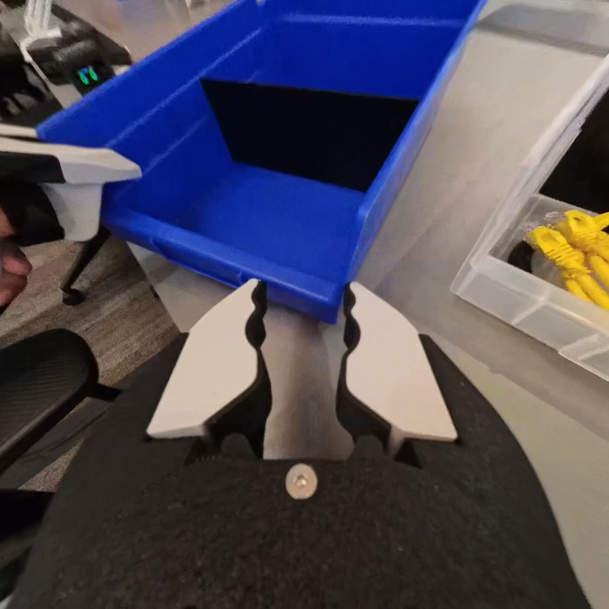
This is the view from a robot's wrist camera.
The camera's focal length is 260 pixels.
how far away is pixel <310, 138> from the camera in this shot 0.217 m
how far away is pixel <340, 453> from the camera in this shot 0.147 m
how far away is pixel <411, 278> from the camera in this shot 0.198 m
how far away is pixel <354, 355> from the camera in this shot 0.082 m
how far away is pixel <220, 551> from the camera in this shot 0.041 m
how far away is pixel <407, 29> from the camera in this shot 0.230 m
